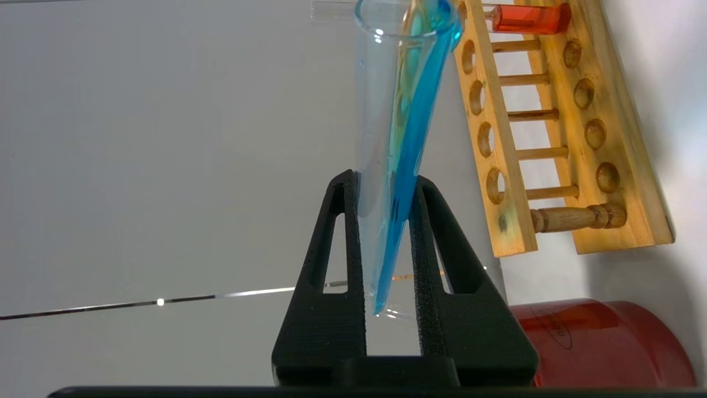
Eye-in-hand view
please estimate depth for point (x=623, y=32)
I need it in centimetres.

21.6 centimetres

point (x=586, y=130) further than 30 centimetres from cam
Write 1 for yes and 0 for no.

0

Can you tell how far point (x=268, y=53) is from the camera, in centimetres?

45.3 centimetres

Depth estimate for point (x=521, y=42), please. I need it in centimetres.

28.1 centimetres

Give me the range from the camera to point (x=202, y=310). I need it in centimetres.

39.8 centimetres

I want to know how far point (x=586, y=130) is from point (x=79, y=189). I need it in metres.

0.500 metres

